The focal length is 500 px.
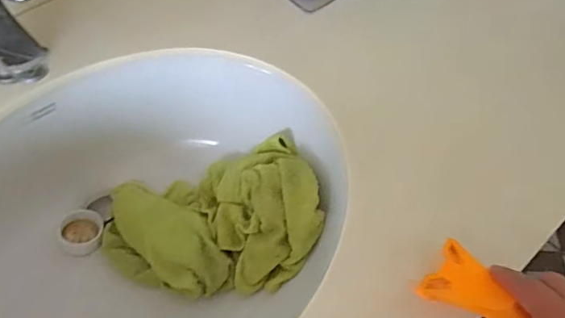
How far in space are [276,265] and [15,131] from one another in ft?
0.98

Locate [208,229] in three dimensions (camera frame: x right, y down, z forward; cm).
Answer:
(-8.2, 7.8, 56.4)

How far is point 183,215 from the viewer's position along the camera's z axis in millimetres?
580

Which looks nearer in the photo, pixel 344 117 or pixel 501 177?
pixel 501 177

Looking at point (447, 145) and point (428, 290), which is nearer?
point (428, 290)

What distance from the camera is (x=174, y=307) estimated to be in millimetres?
529

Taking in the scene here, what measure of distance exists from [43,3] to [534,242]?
54.9 cm

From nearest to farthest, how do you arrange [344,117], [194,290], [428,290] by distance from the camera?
[428,290] < [194,290] < [344,117]

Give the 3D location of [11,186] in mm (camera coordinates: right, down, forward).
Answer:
(-279, 28, 524)

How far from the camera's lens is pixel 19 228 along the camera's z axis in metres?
0.54

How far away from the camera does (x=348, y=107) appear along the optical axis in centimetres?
60.9

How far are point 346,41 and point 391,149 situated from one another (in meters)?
0.17

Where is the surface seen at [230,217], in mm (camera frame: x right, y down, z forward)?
(-58, 65, 568)

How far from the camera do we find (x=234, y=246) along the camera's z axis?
0.55m

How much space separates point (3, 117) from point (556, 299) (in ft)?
1.65

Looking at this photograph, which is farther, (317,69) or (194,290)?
(317,69)

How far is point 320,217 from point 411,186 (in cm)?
10.4

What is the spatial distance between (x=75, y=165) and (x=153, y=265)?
0.15 m

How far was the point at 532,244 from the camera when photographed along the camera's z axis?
1.497 ft

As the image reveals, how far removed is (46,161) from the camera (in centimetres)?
55.0

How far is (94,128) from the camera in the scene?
575mm

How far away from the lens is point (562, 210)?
1.573ft

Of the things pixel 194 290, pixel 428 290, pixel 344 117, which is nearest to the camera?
pixel 428 290
